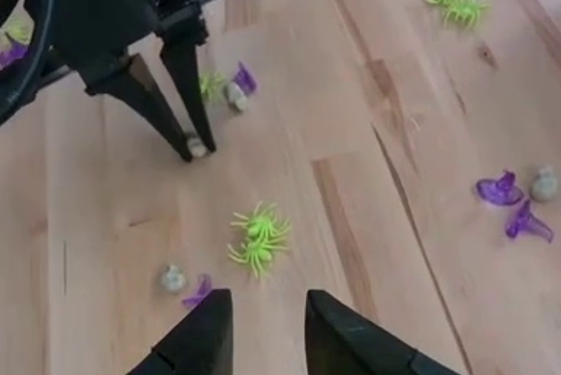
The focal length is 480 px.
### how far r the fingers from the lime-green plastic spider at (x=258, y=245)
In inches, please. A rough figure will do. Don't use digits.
Seven inches.

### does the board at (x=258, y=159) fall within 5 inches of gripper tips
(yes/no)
No.

